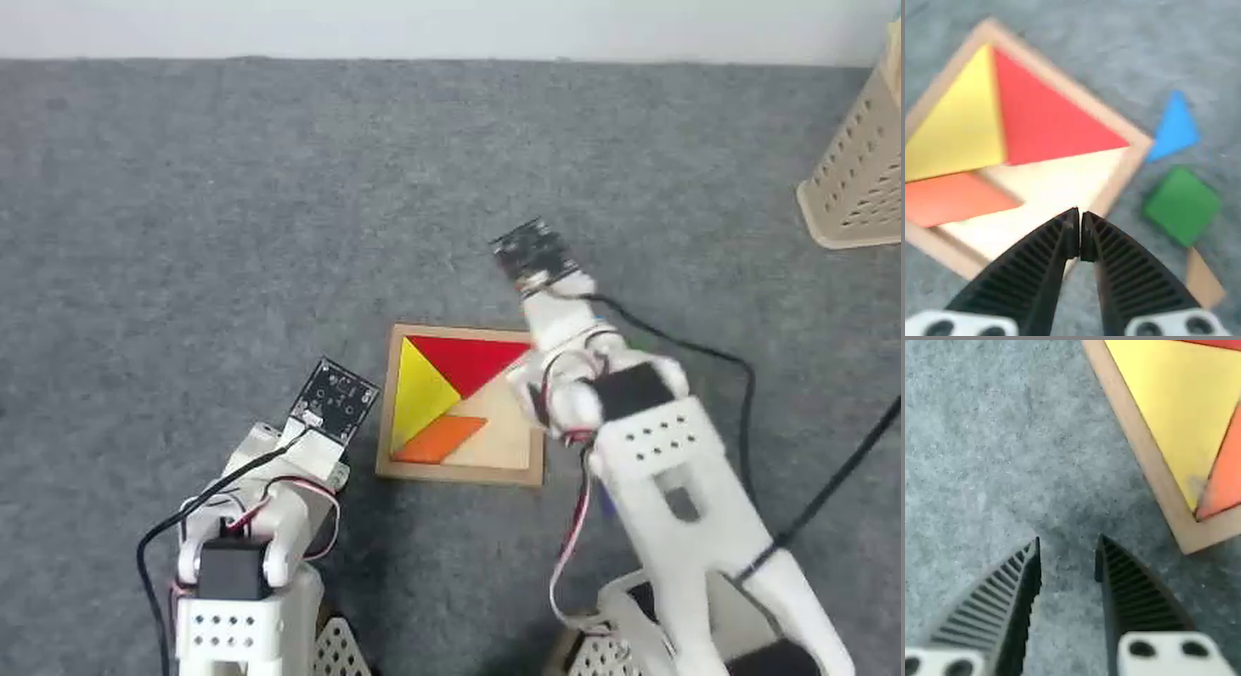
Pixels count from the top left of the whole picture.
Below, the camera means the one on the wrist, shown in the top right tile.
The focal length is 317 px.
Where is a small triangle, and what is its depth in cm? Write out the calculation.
Location: (1175, 129)
Endpoints: (1158, 124), (1198, 139)
Span in pixels = sqrt((1198 - 1158)^2 + (139 - 124)^2) = 43 px
Actual span ≈ 2.5 cm
Depth = focal length * actual span / span in pixels = 317 * 2.5 / 43 = 18.4 cm
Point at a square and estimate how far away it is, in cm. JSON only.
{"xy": [1180, 204], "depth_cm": 18.2}
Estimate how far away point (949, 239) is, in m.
0.176
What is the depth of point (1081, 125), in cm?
18.0
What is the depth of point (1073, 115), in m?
0.180
